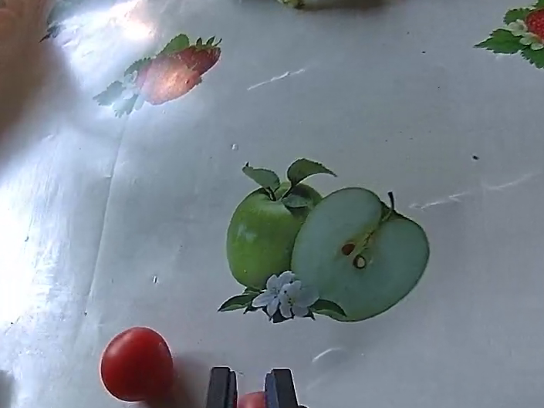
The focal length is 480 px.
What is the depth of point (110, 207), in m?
0.268
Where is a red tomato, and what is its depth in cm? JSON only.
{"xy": [136, 363], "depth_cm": 18.5}
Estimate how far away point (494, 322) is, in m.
0.152
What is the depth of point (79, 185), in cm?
29.0
